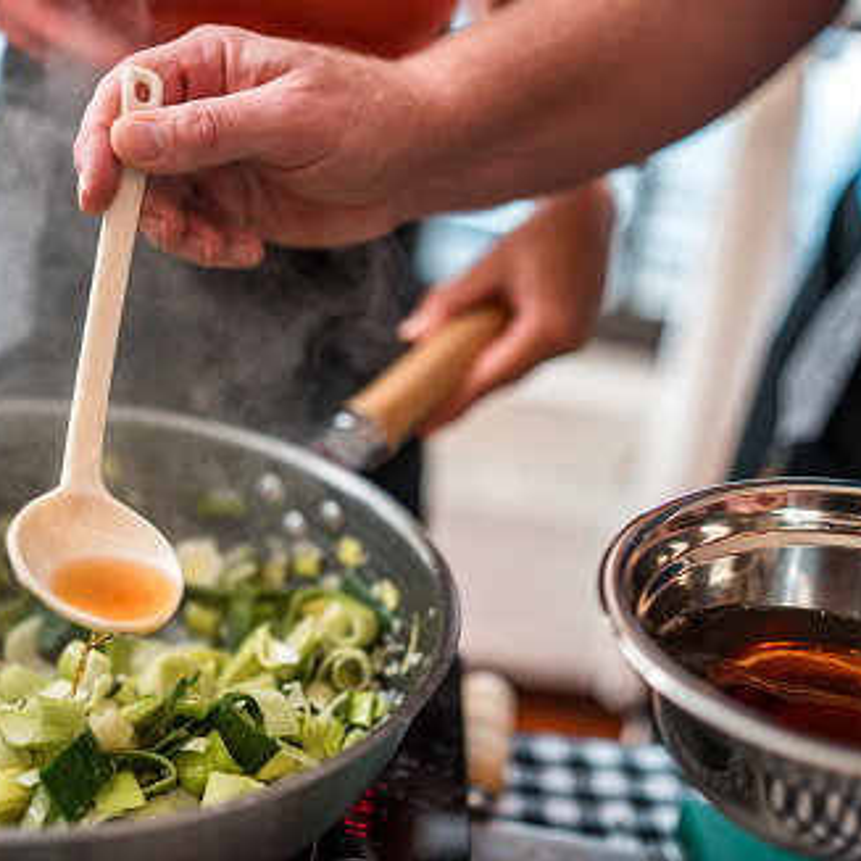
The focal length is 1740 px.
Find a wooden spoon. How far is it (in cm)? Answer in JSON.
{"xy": [82, 514], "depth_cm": 82.7}
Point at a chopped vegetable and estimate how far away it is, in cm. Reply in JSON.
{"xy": [77, 775], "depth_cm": 75.2}
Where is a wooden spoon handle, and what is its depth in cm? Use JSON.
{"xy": [109, 304], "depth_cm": 79.0}
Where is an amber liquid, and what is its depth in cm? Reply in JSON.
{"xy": [849, 685], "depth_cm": 71.8}
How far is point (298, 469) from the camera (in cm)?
93.5
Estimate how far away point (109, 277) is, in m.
0.79
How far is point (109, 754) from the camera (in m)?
0.77
